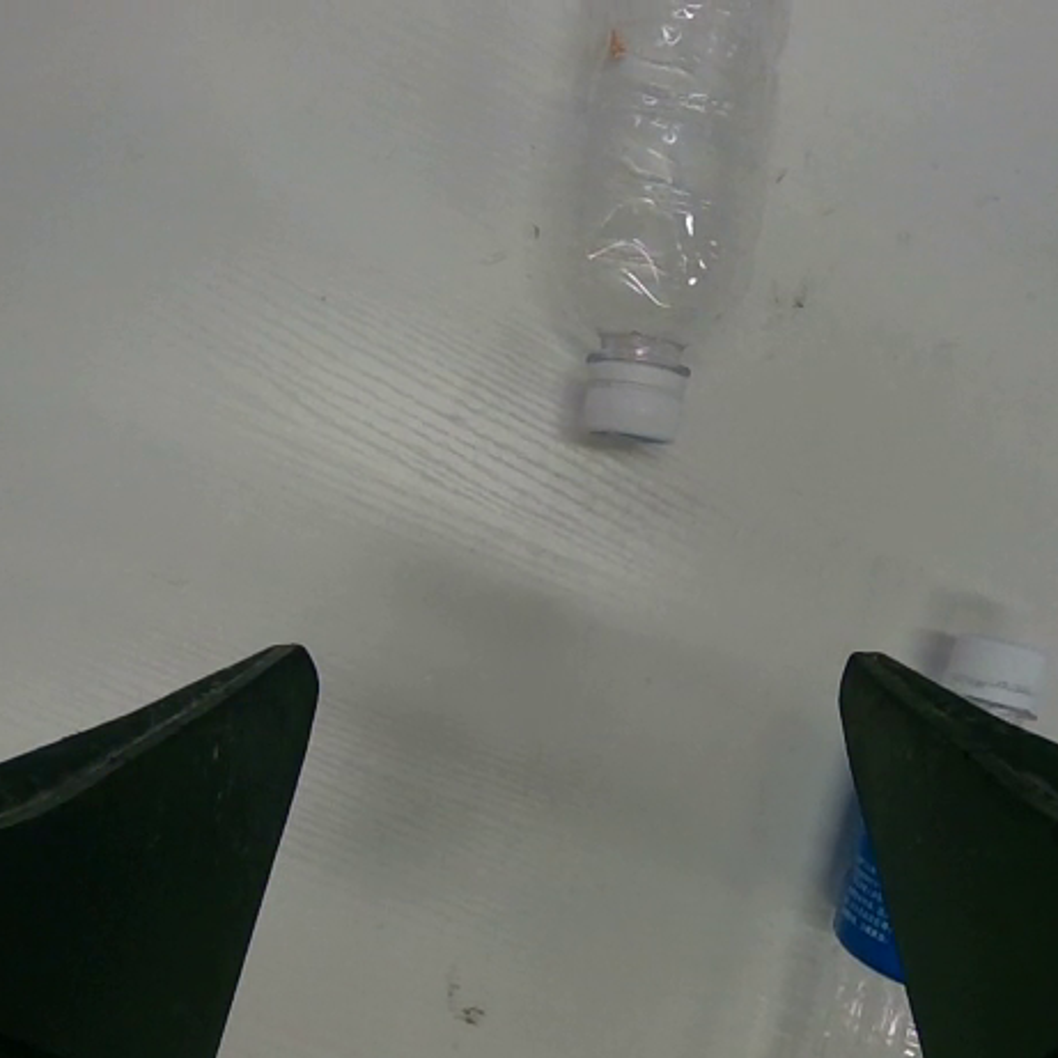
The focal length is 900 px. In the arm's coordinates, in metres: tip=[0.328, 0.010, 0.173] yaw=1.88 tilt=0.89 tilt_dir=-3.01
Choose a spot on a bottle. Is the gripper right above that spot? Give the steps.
Bottle: pixel (682, 86)
Where the gripper would land: (495, 611)
Offset right in the picture ≈ 0.062 m
Offset up in the picture ≈ 0.180 m
Picture right, in the arm's axes = (cos(yaw), sin(yaw)) = (cos(1.88), sin(1.88)) = (-0.304, 0.953)
Picture up, in the arm's axes = (-sin(yaw), cos(yaw)) = (-0.953, -0.304)
Move = offset right · picture right + offset up · picture up = 0.062 · (-0.304, 0.953) + 0.180 · (-0.953, -0.304) = (-0.190, 0.004) m
Goal = tip + move = (0.328, 0.010) + (-0.190, 0.004) = (0.138, 0.014) m
Length of the move = √((-0.190)² + 0.004²) = 0.190 m
Lined up (within 0.02 m)? 0.190 ≥ 0.02, so no
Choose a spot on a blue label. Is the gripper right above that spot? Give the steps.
Blue label: pixel (861, 923)
Where the gripper would land: (495, 611)
Offset right in the picture ≈ 0.117 m
Offset up in the picture ≈ -0.100 m
Picture right, in the arm's axes = (cos(yaw), sin(yaw)) = (cos(1.88), sin(1.88)) = (-0.304, 0.953)
Picture up, in the arm's axes = (-sin(yaw), cos(yaw)) = (-0.953, -0.304)
Move = offset right · picture right + offset up · picture up = 0.117 · (-0.304, 0.953) + (-0.100) · (-0.953, -0.304) = (0.060, 0.142) m
Goal = tip + move = (0.328, 0.010) + (0.060, 0.142) = (0.388, 0.152) m
Length of the move = √(0.060² + 0.142²) = 0.154 m
Lined up (within 0.02 m)? 0.154 ≥ 0.02, so no
